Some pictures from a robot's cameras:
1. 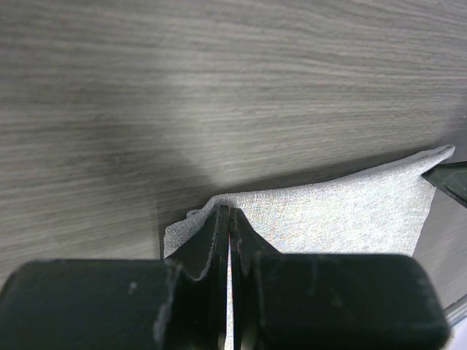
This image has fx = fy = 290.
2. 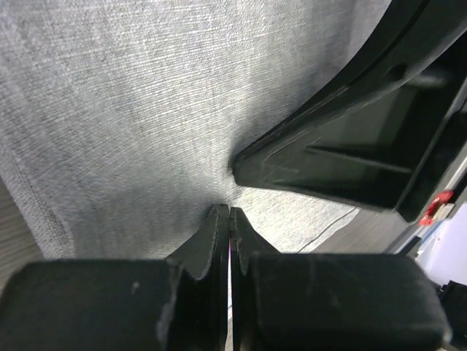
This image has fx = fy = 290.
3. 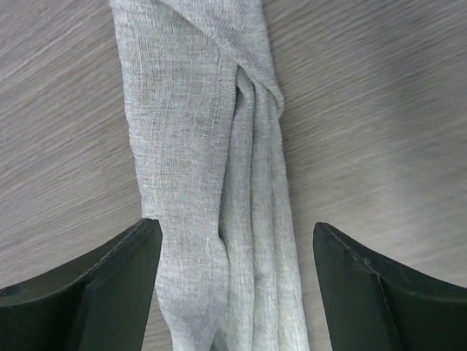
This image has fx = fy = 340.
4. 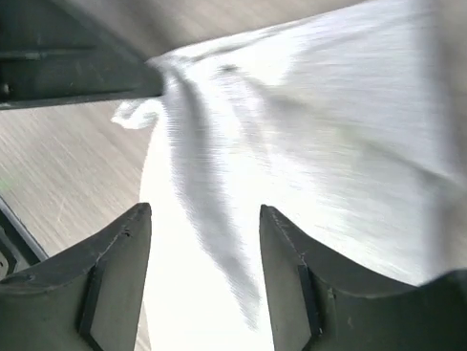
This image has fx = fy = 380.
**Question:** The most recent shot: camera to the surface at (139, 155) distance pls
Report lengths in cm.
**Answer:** 24.3 cm.

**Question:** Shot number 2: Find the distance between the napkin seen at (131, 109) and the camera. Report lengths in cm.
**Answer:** The camera is 10.1 cm from the napkin seen at (131, 109).

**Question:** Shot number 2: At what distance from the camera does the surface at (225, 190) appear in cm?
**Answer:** About 14.8 cm from the camera.

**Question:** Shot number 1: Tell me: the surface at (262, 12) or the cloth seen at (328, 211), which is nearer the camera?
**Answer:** Closer: the surface at (262, 12)

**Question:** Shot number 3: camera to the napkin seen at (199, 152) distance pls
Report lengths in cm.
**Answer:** It's roughly 17.6 cm from the lens.

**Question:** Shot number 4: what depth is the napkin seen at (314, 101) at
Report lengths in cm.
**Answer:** Approximately 17.4 cm.

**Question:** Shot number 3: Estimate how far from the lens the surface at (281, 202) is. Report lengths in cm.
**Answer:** Looks like 18.7 cm.

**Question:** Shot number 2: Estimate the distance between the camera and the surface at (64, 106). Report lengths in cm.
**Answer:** The camera is 8.7 cm from the surface at (64, 106).

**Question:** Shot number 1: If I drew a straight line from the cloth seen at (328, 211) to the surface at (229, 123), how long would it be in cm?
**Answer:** I get 10.5 cm.

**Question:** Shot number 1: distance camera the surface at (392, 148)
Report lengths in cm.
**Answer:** Maybe 21.6 cm.

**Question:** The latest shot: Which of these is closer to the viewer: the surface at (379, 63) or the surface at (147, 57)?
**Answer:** Going with the surface at (379, 63).

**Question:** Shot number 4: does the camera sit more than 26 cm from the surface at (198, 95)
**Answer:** no

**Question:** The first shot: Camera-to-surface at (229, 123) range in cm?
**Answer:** The surface at (229, 123) sits about 13.6 cm away.

